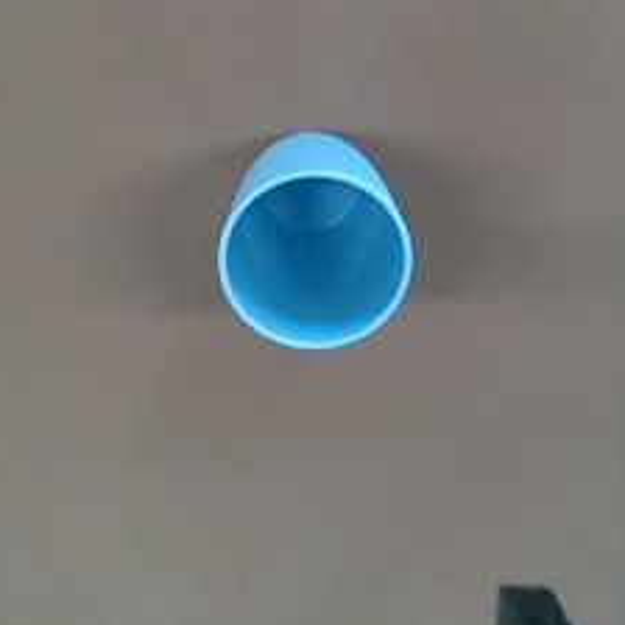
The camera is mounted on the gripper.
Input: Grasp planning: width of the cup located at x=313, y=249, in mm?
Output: 81 millimeters.
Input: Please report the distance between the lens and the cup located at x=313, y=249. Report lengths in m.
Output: 0.524 meters.
